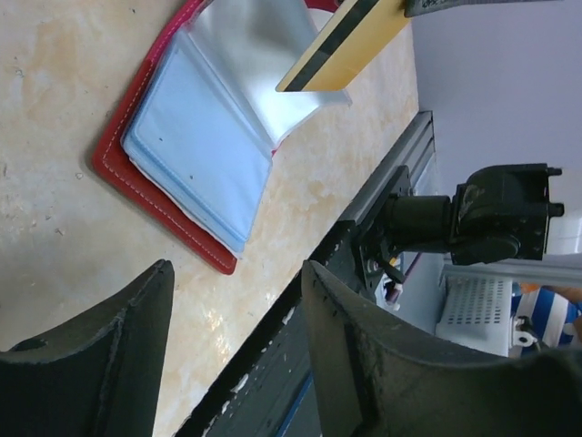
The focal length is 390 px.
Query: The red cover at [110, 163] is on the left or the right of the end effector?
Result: left
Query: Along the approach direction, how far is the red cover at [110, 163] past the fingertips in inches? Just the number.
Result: 1.3
